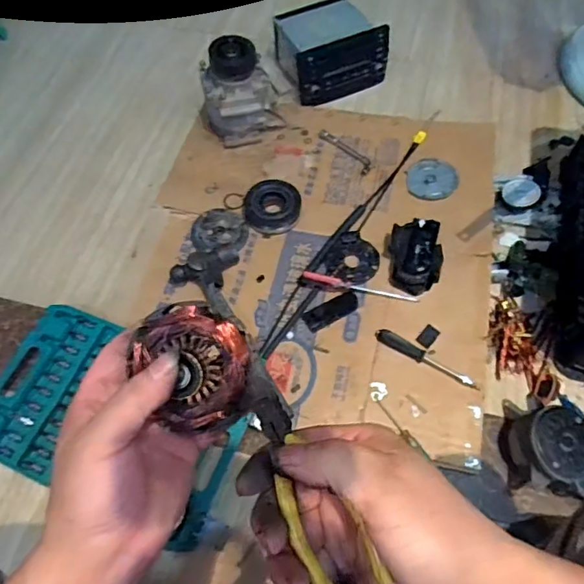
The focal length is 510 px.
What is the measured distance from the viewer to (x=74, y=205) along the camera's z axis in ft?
3.470

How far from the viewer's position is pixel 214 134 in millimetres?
1136

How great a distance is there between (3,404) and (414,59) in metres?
1.133

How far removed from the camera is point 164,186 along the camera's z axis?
3.468 feet

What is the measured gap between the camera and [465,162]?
3.368 ft

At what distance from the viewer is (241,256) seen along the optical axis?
94.0cm

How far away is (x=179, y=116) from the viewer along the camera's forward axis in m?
1.155

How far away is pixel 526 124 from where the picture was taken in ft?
3.636

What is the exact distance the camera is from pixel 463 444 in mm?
752

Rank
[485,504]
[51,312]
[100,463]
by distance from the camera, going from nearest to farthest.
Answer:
[100,463], [485,504], [51,312]

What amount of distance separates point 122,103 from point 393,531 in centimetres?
119.1

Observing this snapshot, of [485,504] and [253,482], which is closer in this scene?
[253,482]

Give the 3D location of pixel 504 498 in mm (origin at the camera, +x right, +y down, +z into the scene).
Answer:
(300, 291, 725)

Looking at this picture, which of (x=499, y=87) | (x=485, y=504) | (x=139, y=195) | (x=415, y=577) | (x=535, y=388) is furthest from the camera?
(x=499, y=87)

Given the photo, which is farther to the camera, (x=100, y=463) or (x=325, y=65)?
(x=325, y=65)

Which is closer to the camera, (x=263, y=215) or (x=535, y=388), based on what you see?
(x=535, y=388)

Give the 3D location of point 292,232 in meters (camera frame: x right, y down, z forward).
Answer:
(0.001, -0.114, 0.978)

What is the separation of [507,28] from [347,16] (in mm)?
432

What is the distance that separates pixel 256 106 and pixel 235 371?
2.880 feet

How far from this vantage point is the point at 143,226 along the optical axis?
986mm

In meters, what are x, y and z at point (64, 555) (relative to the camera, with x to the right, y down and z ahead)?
(-0.113, 0.130, 0.254)

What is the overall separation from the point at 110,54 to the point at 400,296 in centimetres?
96.9

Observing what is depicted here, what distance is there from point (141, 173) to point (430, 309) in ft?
2.176
